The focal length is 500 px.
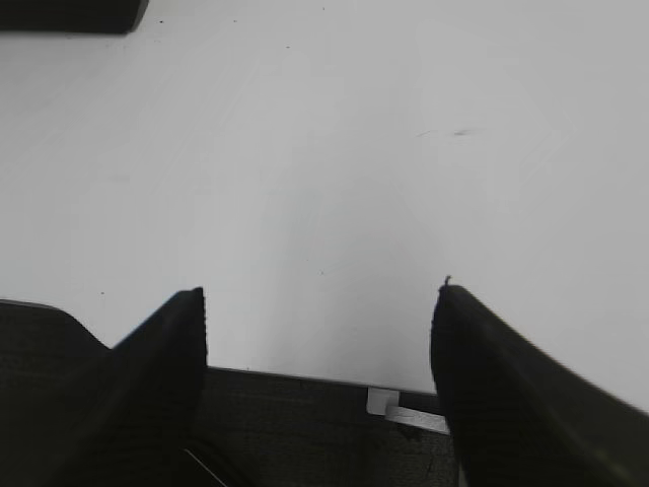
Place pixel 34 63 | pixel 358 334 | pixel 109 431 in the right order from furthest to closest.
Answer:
pixel 34 63 > pixel 358 334 > pixel 109 431

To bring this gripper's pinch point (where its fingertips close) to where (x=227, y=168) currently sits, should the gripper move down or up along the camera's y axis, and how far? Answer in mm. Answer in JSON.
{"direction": "up", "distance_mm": 63}

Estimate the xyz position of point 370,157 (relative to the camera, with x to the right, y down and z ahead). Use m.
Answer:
(0.030, -0.046, 0.338)

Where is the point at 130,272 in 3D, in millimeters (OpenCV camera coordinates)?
(-120, 29, 306)

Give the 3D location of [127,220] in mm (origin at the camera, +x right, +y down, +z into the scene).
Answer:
(-126, -3, 317)

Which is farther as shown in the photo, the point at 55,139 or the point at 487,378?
the point at 55,139

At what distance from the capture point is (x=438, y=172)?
0.336 m

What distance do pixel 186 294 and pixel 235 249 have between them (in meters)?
0.203

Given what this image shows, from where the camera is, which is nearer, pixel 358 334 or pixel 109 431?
pixel 109 431

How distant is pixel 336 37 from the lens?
0.369 metres

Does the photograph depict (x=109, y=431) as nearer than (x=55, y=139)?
Yes

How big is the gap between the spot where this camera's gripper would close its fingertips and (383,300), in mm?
190

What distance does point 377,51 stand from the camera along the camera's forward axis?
0.366 meters

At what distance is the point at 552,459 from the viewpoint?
0.066m

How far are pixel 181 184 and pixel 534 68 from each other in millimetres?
266

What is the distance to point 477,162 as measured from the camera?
0.340m

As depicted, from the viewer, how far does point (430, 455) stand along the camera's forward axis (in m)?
0.976

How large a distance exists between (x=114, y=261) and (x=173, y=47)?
0.161 m

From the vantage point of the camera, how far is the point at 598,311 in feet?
1.018

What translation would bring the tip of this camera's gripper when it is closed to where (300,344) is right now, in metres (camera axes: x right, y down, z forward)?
(-0.014, 0.046, 0.175)

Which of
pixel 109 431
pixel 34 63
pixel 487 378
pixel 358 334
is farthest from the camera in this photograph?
pixel 34 63

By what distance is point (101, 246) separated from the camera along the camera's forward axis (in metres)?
0.311

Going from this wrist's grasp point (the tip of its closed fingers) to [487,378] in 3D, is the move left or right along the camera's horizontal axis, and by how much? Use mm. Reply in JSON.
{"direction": "right", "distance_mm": 30}

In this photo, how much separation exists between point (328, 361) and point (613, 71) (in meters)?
0.294

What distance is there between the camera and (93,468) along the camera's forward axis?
0.206 feet

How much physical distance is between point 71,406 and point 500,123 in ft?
1.098

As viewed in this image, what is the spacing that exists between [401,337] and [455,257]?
63 millimetres
